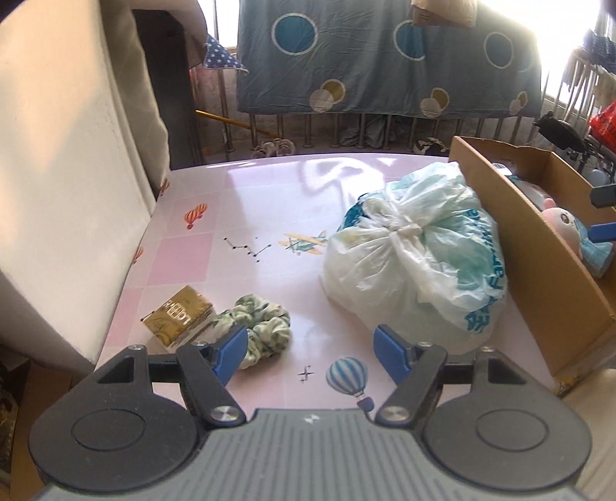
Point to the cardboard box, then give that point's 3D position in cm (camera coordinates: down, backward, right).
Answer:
[535, 246], at (-1.9, -26.7, 26.7)

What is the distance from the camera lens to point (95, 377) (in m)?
0.063

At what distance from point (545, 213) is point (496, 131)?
152.3 cm

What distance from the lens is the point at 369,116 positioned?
4.675ft

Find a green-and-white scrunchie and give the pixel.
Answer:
[258,323]

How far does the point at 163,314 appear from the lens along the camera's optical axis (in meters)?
0.292

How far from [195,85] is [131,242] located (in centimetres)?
133.5

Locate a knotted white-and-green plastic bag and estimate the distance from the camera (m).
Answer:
(416, 254), 0.276 m

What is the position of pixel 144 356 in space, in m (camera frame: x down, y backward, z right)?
(0.032, -0.081, -0.057)

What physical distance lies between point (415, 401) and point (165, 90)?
2.623 ft

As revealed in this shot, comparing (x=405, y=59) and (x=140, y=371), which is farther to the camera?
(x=405, y=59)

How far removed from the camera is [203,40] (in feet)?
1.598

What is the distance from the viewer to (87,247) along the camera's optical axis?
289 mm

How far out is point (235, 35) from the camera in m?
1.045

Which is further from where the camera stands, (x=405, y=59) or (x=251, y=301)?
(x=405, y=59)

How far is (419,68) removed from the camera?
3.740 feet

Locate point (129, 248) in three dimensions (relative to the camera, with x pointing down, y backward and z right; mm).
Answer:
(-23, -394, -294)

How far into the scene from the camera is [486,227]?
0.948ft

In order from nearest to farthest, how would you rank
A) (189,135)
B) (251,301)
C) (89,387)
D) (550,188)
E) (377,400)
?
(89,387)
(377,400)
(251,301)
(550,188)
(189,135)

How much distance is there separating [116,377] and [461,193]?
0.373 metres

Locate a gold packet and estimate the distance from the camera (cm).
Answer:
(177, 315), 29.1 cm
